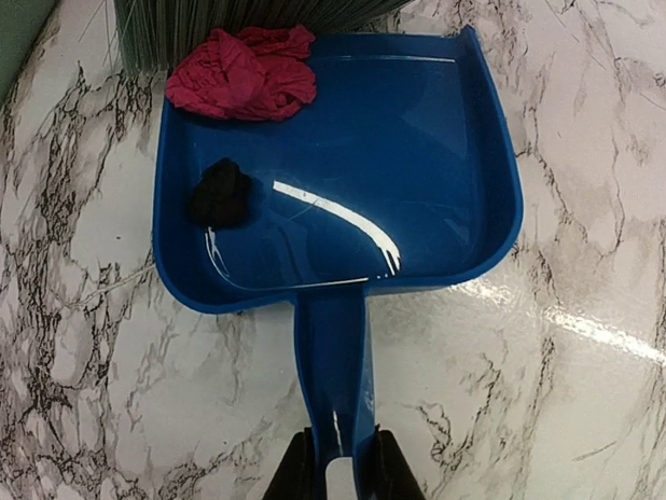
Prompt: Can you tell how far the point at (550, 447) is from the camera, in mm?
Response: 126 mm

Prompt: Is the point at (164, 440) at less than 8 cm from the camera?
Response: no

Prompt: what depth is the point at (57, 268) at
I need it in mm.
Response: 133 mm

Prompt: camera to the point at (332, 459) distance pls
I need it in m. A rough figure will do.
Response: 0.07 m

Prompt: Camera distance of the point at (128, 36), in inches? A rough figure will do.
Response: 4 in

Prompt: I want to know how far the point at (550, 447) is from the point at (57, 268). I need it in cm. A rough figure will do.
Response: 24 cm

